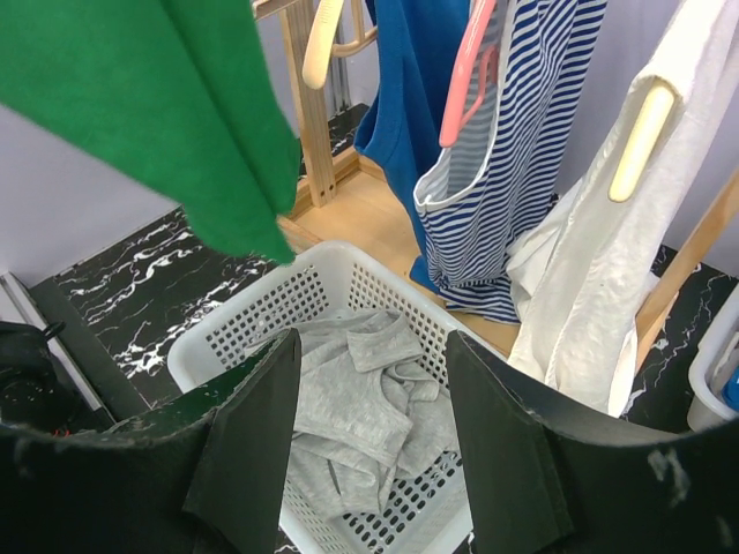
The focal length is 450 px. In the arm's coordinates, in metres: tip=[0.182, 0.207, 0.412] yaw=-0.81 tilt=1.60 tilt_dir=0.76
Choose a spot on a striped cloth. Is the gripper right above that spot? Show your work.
Striped cloth: pixel (483, 172)
Spot straight below the gripper: below the picture
Error right in the picture ≈ 0.079 m
Error up in the picture ≈ 0.202 m
Picture right, in the arm's axes = (cos(yaw), sin(yaw)) = (cos(-0.81), sin(-0.81)) = (0.689, -0.724)
Picture up, in the arm's axes = (-sin(yaw), cos(yaw)) = (0.724, 0.689)
Move = error right · picture right + error up · picture up = 0.079 · (0.689, -0.724) + 0.202 · (0.724, 0.689) = (0.201, 0.082) m
Target = tip + move = (0.182, 0.207) + (0.201, 0.082) = (0.383, 0.289) m
Distance to move = √(0.201² + 0.082²) = 0.217 m
Lined up (within 0.02 m)? 0.217 ≥ 0.02, so no
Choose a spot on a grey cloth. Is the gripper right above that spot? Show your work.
Grey cloth: pixel (373, 418)
Spot straight below the gripper: below the picture
Error right in the picture ≈ -0.018 m
Error up in the picture ≈ 0.119 m
Picture right, in the arm's axes = (cos(yaw), sin(yaw)) = (cos(-0.81), sin(-0.81)) = (0.689, -0.724)
Picture up, in the arm's axes = (-sin(yaw), cos(yaw)) = (0.724, 0.689)
Move = error right · picture right + error up · picture up = -0.018 · (0.689, -0.724) + 0.119 · (0.724, 0.689) = (0.074, 0.095) m
Target = tip + move = (0.182, 0.207) + (0.074, 0.095) = (0.256, 0.302) m
Distance to move = √(0.074² + 0.095²) = 0.120 m
Lined up (within 0.02 m)? 0.120 ≥ 0.02, so no
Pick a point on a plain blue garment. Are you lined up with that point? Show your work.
Plain blue garment: pixel (419, 31)
Spot straight below the gripper: below the picture
Error right in the picture ≈ 0.041 m
Error up in the picture ≈ 0.345 m
Picture right, in the arm's axes = (cos(yaw), sin(yaw)) = (cos(-0.81), sin(-0.81)) = (0.689, -0.724)
Picture up, in the arm's axes = (-sin(yaw), cos(yaw)) = (0.724, 0.689)
Move = error right · picture right + error up · picture up = 0.041 · (0.689, -0.724) + 0.345 · (0.724, 0.689) = (0.278, 0.208) m
Target = tip + move = (0.182, 0.207) + (0.278, 0.208) = (0.460, 0.415) m
Distance to move = √(0.278² + 0.208²) = 0.347 m
Lined up (within 0.02 m)? 0.347 ≥ 0.02, so no
